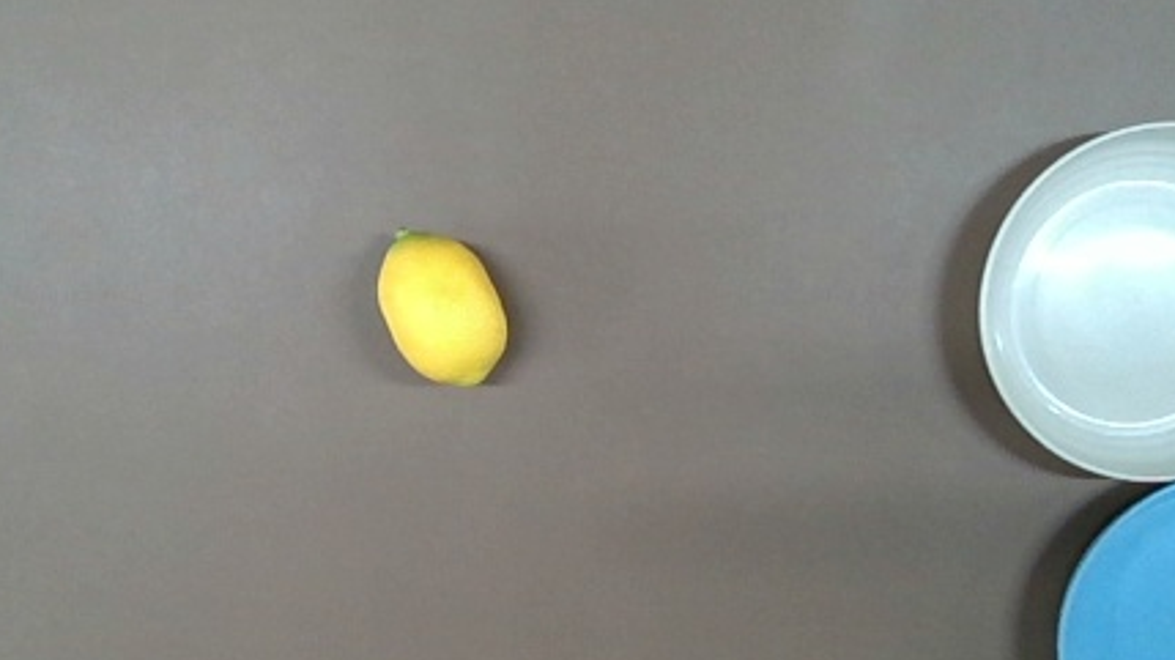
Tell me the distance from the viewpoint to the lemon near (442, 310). 55.6 cm
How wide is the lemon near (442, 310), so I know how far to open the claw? 6.4 cm
